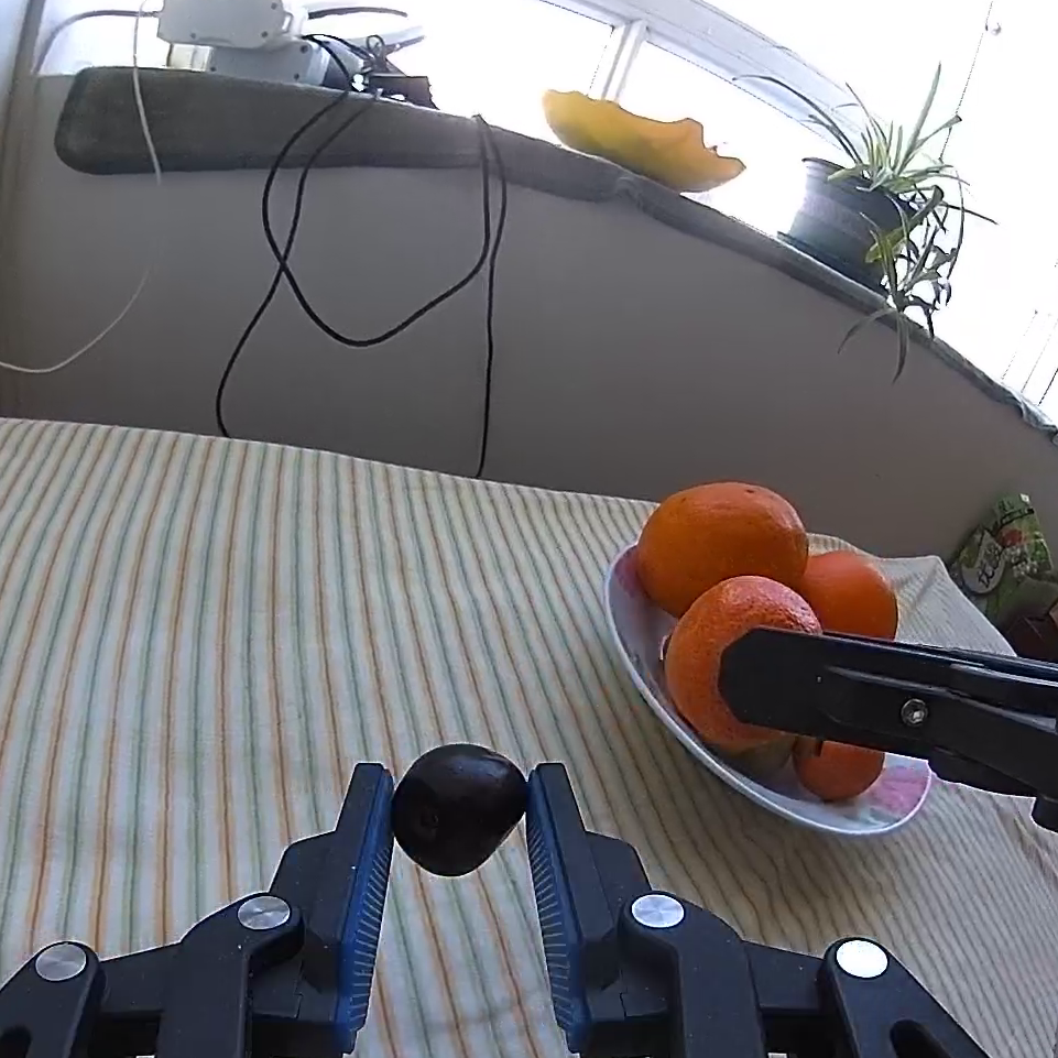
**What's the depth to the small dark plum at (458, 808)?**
Around 11.0 cm

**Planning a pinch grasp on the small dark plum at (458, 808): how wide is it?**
Around 2.1 cm

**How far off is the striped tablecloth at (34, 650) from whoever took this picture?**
Around 20.0 cm

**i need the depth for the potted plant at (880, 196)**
Around 43.9 cm

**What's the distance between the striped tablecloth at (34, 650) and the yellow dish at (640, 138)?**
Around 51.5 cm

